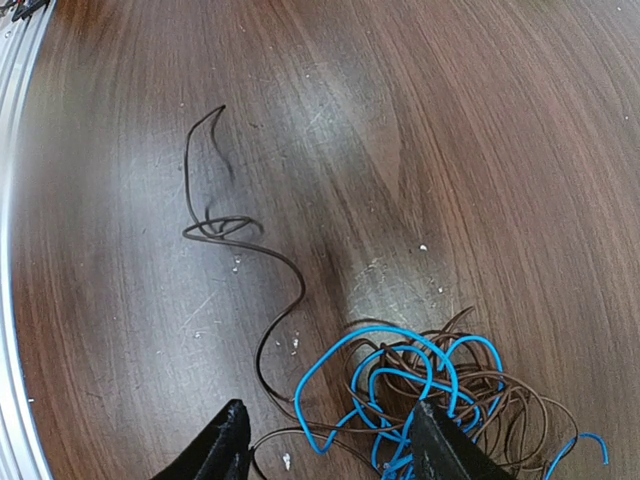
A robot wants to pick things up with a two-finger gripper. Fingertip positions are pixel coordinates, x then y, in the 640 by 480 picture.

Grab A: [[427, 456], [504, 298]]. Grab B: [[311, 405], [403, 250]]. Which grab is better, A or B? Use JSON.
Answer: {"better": "A", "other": "misses"}

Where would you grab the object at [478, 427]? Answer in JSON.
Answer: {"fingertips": [[432, 435], [488, 313]]}

